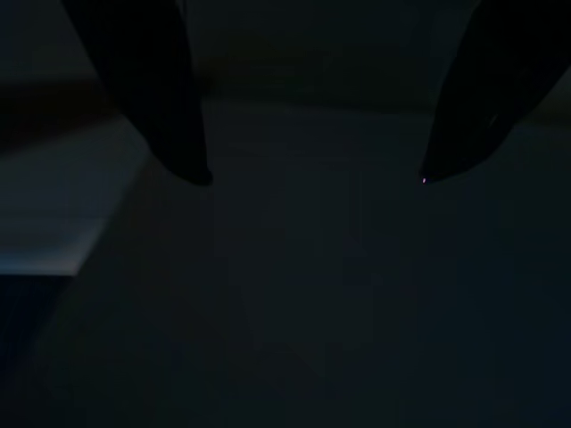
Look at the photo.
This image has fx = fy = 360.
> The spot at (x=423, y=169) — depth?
Close to 0.11m.
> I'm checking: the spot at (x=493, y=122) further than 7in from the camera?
no
